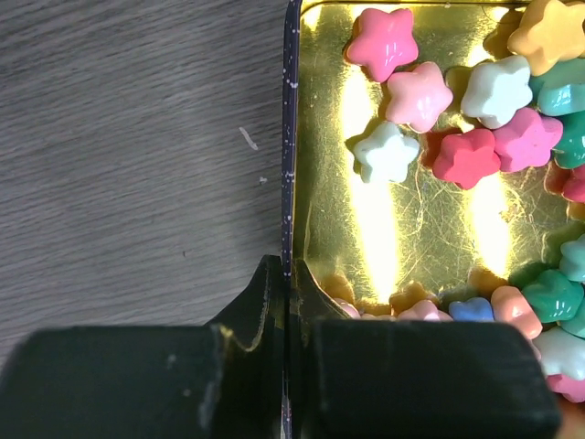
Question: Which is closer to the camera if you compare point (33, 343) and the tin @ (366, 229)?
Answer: point (33, 343)

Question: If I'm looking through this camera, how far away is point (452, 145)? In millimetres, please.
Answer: 132

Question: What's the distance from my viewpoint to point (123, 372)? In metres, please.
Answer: 0.031

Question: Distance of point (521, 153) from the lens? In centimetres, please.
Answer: 13.1

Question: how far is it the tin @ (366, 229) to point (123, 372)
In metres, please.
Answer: 0.133

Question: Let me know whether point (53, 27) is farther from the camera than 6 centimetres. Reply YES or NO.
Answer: YES

